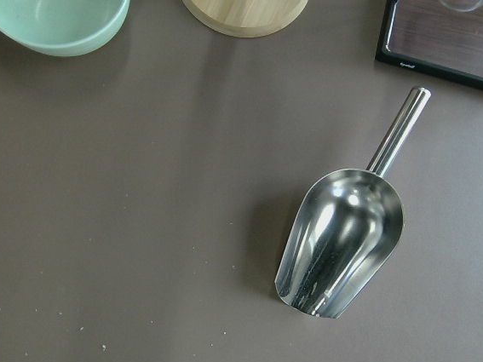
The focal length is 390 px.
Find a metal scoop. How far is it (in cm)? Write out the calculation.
Location: (346, 230)
Endpoints: (305, 311), (417, 87)
Size in pixels = sqrt((417 - 305)**2 + (311 - 87)**2) = 250 px
Real size ~ 23.4 cm
Distance from the camera = focal length * real size / size in pixels = 390 * 23.4 / 250 = 36.5 cm
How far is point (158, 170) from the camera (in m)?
0.393
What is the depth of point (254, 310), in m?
0.384
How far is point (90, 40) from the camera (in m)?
0.348
